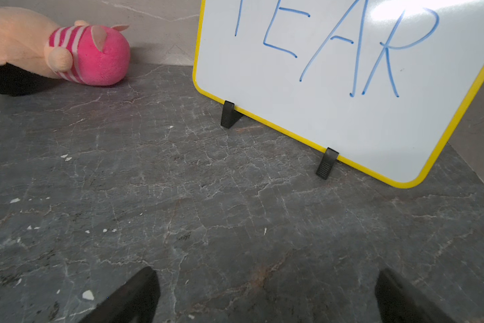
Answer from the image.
claw tip to the yellow-rimmed whiteboard located at (351, 44) distance (cm) = 19.9
the plush doll located at (18, 51) vertical alignment error from the gripper axis, hand camera (cm; positive means down) = -6.5
L/R of the plush doll located at (18, 51) w.r.t. gripper = left
the plush doll located at (18, 51) forward distance from tips along the approach axis (cm) = 21.9
